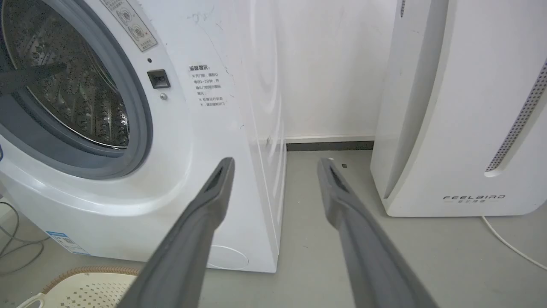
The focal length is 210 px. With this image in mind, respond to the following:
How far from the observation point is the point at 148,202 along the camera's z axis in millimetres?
402

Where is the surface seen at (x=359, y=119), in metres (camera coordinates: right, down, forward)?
(0.327, -0.118, 0.784)

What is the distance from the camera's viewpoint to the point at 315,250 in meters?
0.556

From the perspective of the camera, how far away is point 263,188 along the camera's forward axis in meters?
0.357

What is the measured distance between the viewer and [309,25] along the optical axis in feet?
2.050

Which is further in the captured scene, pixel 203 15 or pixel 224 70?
pixel 224 70

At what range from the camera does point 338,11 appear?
0.593 metres

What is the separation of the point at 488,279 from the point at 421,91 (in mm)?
456

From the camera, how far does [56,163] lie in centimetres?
37.8

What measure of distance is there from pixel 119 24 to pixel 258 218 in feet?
1.074

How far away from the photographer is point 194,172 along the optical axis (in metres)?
0.314

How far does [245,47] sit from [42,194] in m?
0.514

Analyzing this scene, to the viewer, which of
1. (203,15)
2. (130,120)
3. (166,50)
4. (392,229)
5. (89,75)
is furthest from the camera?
(392,229)

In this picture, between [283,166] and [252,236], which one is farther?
[283,166]

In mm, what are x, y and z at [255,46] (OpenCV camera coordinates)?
(-26, -168, 334)

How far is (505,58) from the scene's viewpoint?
30.7cm

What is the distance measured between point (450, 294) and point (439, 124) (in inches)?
14.74

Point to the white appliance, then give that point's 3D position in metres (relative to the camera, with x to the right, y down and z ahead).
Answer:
(462, 106), at (0.338, -0.080, 0.363)
